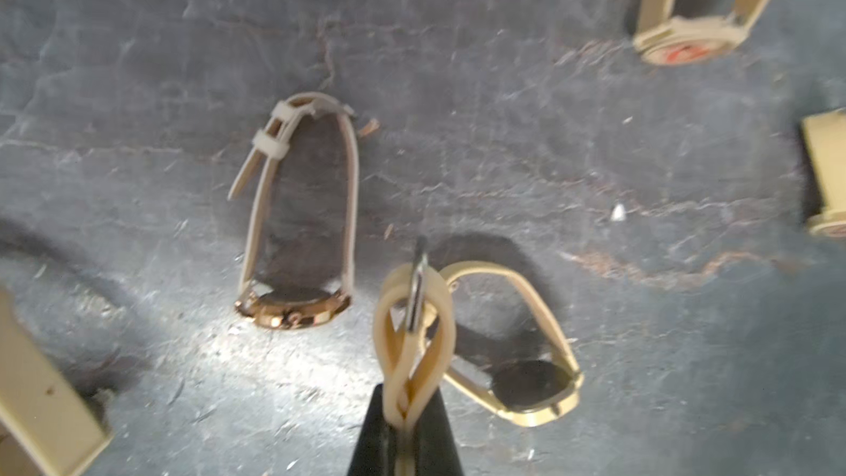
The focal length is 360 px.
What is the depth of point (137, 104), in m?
0.119
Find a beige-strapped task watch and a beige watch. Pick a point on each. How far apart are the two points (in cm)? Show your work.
Beige-strapped task watch: at (295, 307), depth ≈ 11.6 cm
Beige watch: at (670, 42), depth ≈ 14.1 cm
Offset across the image ≈ 16.7 cm
Depth offset = 14.1 - 11.6 = 2.5 cm
Straight-line distance = √(offset across the image² + depth offset²) = √(16.7² + 2.5²) = 16.9 cm
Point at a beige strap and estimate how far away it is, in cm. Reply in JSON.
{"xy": [309, 104], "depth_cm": 11.8}
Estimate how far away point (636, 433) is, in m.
0.209
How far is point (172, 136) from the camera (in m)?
0.123
